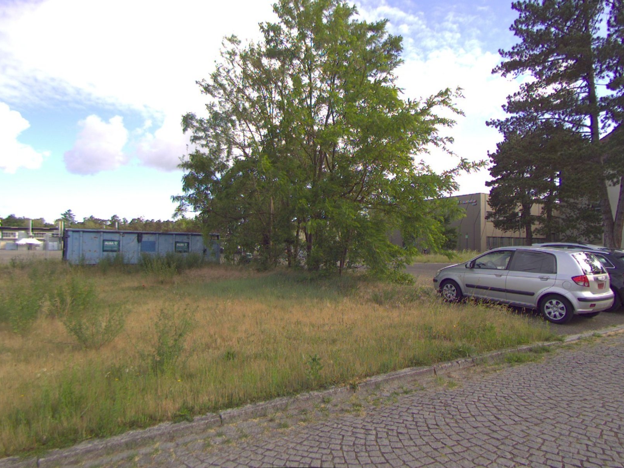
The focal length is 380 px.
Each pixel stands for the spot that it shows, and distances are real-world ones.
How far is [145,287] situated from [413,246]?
24.9ft

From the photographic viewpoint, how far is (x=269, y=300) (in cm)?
920

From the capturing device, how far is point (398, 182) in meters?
10.4

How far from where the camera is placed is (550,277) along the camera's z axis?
8011 millimetres

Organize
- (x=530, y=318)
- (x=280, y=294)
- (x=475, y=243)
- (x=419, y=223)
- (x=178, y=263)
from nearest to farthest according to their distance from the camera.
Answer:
1. (x=530, y=318)
2. (x=280, y=294)
3. (x=419, y=223)
4. (x=178, y=263)
5. (x=475, y=243)

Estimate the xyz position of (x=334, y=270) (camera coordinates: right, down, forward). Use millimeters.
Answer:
(654, 1032, 11478)

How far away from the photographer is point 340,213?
9.61 metres

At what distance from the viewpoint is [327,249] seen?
40.7 feet

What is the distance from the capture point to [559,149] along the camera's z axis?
21.6 metres

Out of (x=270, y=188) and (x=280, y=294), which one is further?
(x=270, y=188)

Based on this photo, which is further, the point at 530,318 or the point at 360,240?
the point at 360,240

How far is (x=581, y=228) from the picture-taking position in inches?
1829

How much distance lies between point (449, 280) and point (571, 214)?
4610cm

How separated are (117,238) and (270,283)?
8.85 m

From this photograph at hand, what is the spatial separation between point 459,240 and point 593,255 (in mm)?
61370

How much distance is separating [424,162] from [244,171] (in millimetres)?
6684

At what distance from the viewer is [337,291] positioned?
32.6 ft

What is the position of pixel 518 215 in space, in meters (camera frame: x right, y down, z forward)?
(25.72, -2.24, 48.71)

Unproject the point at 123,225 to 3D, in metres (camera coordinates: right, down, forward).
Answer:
(-8.94, -0.39, 17.88)

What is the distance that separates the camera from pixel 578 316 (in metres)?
8.39

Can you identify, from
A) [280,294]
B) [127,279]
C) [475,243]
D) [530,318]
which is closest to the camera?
[530,318]

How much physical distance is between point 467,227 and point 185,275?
61020 mm

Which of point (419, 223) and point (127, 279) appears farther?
point (127, 279)
